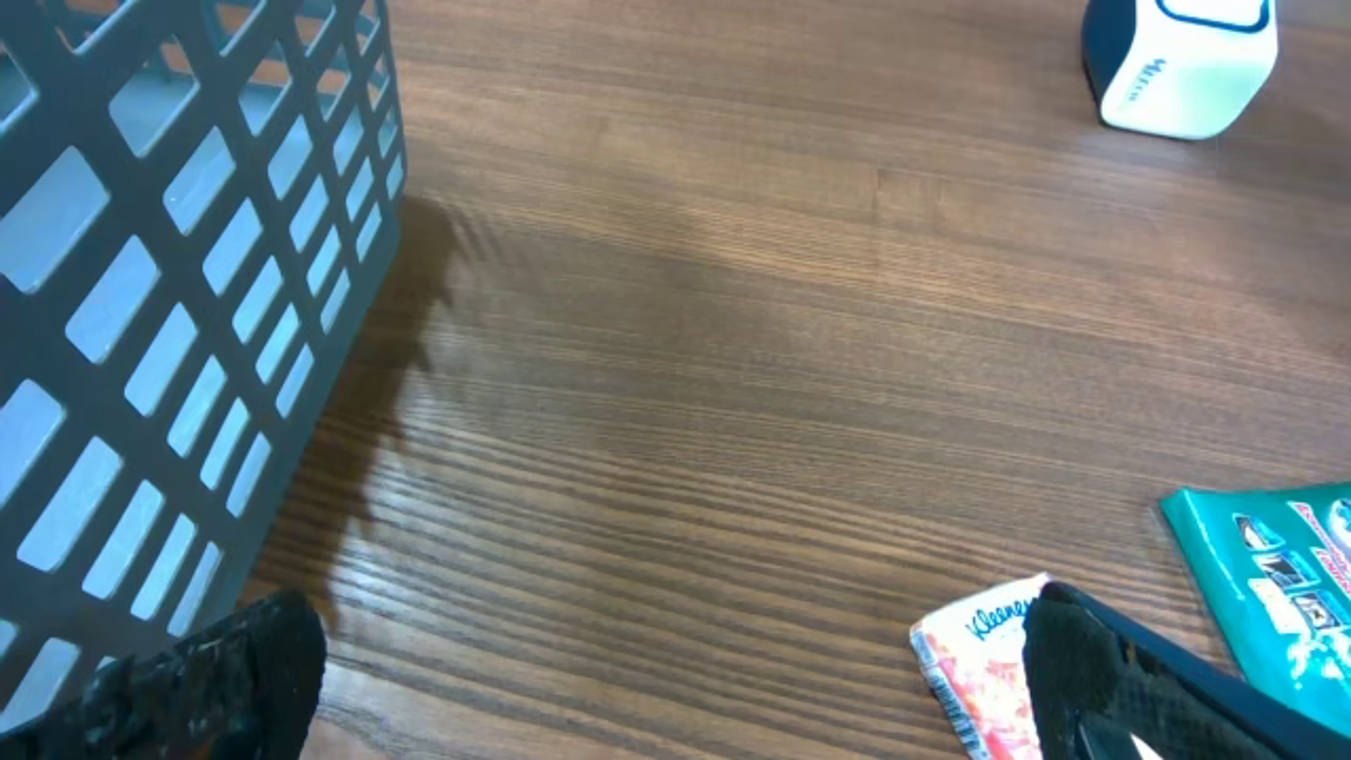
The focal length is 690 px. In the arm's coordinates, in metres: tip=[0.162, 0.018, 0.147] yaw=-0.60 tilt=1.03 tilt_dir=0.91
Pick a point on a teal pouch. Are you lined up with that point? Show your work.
Teal pouch: at (1263, 539)
Spot straight below the gripper: (626, 740)
Offset right in the picture ≈ 0.260 m
Offset up in the picture ≈ 0.076 m
Picture right, in the arm's axes = (cos(yaw), sin(yaw)) = (cos(-0.60), sin(-0.60)) = (0.825, -0.565)
Picture up, in the arm's axes = (-sin(yaw), cos(yaw)) = (0.565, 0.825)
Move = offset right × picture right + offset up × picture up = 0.260 × (0.825, -0.565) + 0.076 × (0.565, 0.825) = (0.257, -0.084) m
Goal = tip + move = (0.162, 0.018) + (0.257, -0.084) = (0.419, -0.066) m
Length of the move = √(0.257² + (-0.084)²) = 0.270 m
Lined up (within 0.02 m)? 0.270 ≥ 0.02, so no
